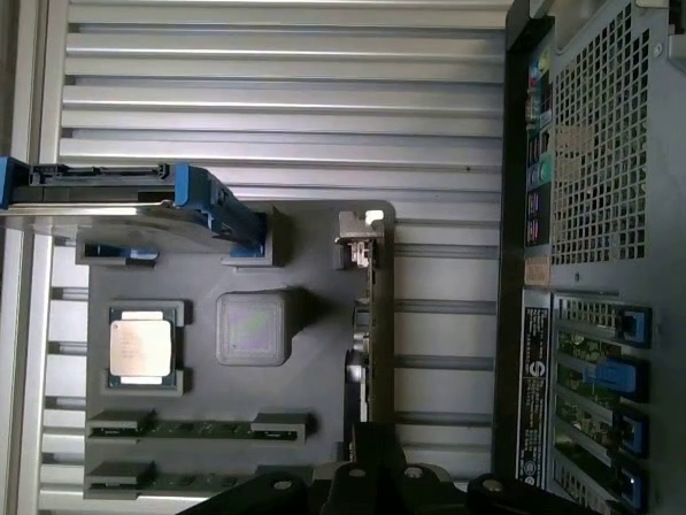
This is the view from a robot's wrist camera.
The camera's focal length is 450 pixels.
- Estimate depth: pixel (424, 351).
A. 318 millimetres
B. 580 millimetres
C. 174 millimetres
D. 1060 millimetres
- A
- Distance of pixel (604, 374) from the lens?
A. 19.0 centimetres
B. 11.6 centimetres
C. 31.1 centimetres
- A
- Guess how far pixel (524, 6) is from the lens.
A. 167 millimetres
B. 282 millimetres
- B
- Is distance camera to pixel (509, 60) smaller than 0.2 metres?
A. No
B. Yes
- A
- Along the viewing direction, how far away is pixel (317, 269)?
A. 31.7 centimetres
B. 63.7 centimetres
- A
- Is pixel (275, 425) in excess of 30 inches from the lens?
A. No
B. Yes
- A
